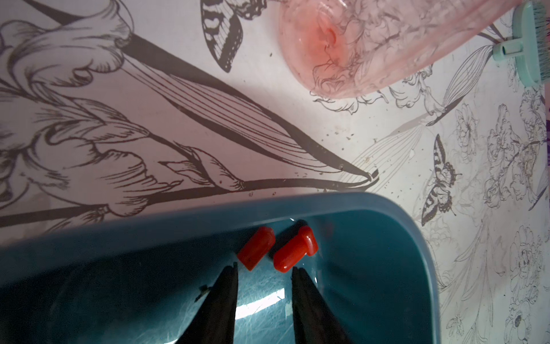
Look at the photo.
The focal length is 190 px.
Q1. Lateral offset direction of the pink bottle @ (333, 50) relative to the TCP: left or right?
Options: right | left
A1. right

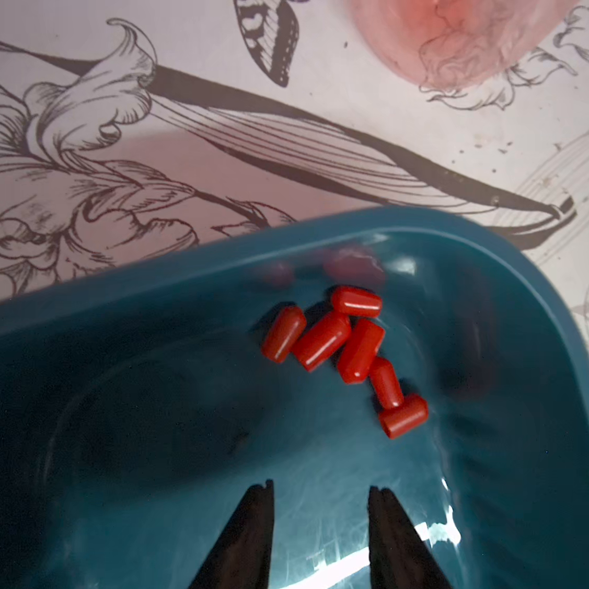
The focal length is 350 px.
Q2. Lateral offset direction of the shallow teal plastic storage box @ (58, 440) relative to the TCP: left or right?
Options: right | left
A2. left

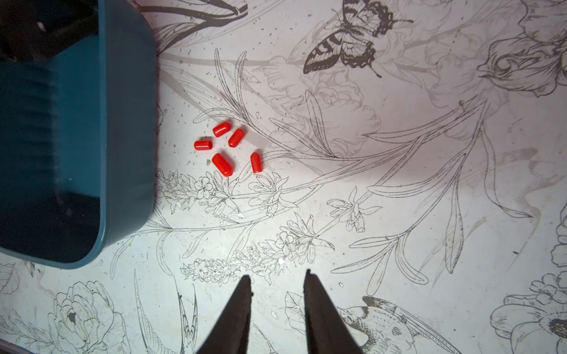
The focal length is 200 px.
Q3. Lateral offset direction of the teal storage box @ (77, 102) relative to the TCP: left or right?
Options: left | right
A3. left

